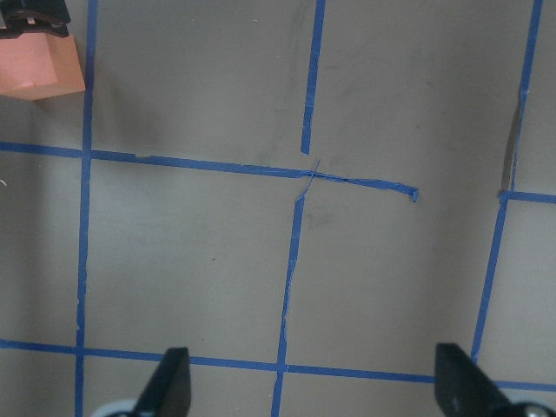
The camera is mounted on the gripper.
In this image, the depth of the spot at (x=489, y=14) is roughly 437 mm.
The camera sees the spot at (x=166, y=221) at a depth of 467 mm.
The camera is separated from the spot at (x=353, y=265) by 479 mm.
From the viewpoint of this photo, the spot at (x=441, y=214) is 471 mm away.
